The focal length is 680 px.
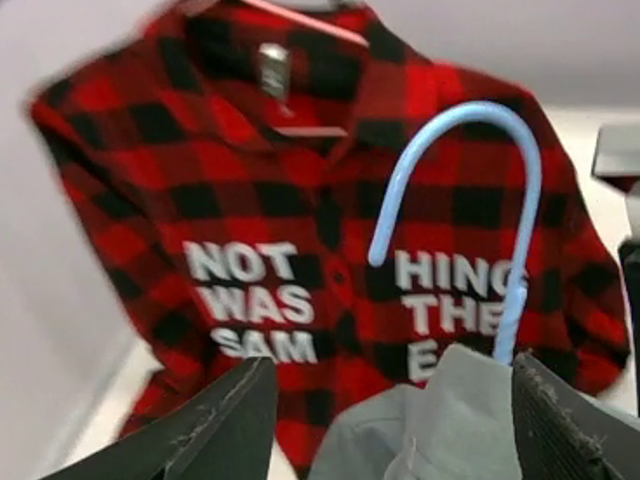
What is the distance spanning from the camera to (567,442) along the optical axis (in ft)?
0.311

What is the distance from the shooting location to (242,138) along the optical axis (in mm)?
500

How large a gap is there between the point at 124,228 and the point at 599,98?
62.5 centimetres

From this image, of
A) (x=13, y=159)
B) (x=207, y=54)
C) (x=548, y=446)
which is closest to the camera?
(x=548, y=446)

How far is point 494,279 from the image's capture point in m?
0.552

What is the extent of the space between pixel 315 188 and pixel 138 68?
0.511 ft

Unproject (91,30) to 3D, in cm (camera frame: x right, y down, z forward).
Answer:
(-26.2, -24.1, 82.7)

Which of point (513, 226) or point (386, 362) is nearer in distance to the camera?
point (513, 226)

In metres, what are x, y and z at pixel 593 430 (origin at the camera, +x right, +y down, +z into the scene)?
(0.040, 0.028, 0.095)

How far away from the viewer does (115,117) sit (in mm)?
560

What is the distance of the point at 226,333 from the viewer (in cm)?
66.6

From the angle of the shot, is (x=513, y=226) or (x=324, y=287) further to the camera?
(x=324, y=287)

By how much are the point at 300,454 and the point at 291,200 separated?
273mm

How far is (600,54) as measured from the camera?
83.9 cm

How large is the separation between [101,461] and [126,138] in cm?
51.0

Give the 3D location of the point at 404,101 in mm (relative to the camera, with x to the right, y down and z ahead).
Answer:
(55, -88, 440)

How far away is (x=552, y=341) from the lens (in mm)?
569

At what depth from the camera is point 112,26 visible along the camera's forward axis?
2.802ft

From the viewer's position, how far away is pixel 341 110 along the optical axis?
0.514 m

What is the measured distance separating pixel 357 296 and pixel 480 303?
0.106 meters

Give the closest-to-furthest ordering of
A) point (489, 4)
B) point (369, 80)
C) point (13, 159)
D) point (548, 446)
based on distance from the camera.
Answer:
1. point (548, 446)
2. point (369, 80)
3. point (13, 159)
4. point (489, 4)

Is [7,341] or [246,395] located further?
[7,341]

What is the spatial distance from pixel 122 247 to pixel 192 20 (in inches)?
11.17
